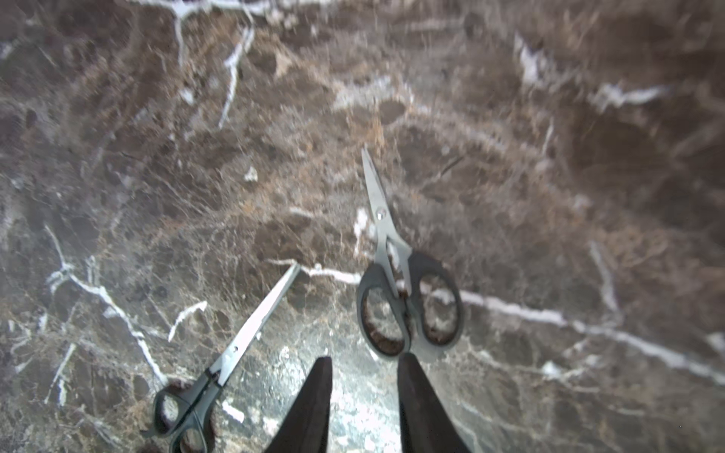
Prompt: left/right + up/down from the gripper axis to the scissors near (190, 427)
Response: 114 millimetres left, then 100 millimetres down.

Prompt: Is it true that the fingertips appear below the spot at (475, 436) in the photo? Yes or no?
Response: No.

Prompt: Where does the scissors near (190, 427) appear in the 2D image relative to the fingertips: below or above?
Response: Below.

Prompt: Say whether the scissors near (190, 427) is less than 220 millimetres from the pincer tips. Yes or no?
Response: Yes.

